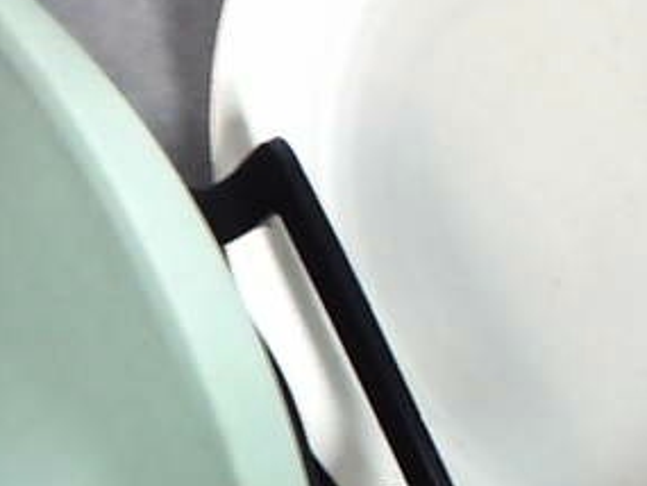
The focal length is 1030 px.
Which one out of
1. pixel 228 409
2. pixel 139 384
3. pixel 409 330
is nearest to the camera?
pixel 228 409

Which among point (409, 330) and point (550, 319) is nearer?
point (550, 319)

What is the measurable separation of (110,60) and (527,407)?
0.16 meters

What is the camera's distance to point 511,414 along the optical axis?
266 millimetres

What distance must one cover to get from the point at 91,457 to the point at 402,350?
0.13 m

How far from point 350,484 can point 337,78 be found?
11.0cm

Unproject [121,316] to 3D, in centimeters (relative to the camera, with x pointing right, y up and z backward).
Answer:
(-3.0, -1.1, -15.0)

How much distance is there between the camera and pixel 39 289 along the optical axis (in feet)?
0.54

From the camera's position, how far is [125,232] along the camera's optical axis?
0.10 metres

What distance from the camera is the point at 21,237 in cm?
16.2

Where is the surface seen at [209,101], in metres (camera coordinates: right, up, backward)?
(-0.035, 0.043, -0.320)

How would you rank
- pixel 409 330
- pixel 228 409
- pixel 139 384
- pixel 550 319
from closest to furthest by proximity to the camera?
pixel 228 409, pixel 139 384, pixel 550 319, pixel 409 330

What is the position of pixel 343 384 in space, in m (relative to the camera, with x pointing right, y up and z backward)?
(0.006, -0.040, -0.289)

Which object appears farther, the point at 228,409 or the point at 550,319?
the point at 550,319

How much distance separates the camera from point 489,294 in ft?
0.87

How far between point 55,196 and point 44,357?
3.1cm

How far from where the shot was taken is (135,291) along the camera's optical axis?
0.14 m

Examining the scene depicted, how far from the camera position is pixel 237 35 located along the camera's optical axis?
27.9 cm

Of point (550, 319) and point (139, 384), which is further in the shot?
point (550, 319)

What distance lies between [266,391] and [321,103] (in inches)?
7.17

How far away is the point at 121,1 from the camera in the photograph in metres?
0.32

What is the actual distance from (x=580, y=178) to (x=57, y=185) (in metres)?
0.13

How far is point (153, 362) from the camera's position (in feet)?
0.48
